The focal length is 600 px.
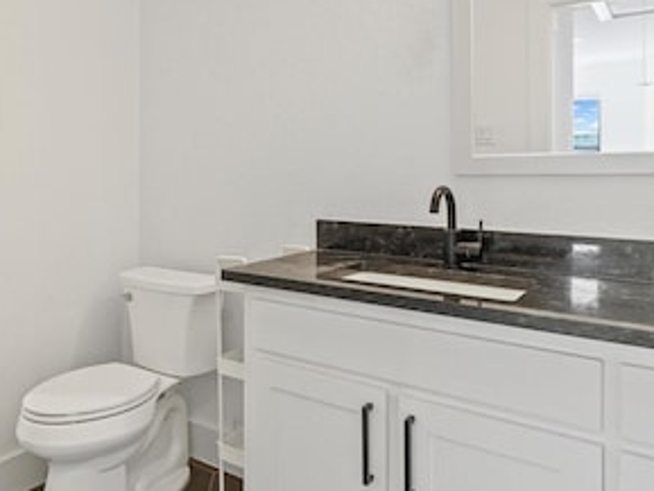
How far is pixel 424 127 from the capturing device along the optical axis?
1.99m

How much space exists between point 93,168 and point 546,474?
1884mm

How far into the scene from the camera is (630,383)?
128cm

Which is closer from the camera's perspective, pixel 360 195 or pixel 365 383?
pixel 365 383

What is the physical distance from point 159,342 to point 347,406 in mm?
929

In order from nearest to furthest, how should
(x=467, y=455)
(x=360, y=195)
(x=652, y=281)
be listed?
(x=467, y=455) < (x=652, y=281) < (x=360, y=195)

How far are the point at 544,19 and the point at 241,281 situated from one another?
3.76ft

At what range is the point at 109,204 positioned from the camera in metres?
2.47

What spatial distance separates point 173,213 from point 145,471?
3.33ft

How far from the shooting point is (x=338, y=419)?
5.18 feet

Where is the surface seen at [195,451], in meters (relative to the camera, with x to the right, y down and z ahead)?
(-0.57, 0.85, 2.54)

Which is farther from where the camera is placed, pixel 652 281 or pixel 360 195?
pixel 360 195

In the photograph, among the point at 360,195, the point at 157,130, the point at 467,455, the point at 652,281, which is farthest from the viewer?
the point at 157,130

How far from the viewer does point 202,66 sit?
2.36 m

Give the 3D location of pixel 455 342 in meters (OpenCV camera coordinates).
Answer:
(0.26, 0.20, 1.42)

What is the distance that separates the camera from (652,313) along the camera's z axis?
1.39 metres

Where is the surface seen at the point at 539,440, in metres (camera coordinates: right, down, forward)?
(0.40, 0.38, 1.37)

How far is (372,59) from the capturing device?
6.68 feet

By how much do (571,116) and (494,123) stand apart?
20cm

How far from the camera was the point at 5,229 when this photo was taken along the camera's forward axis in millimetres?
2010

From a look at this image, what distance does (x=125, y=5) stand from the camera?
2.43m

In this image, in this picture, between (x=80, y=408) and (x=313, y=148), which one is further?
(x=313, y=148)

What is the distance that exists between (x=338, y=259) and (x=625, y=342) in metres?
0.91
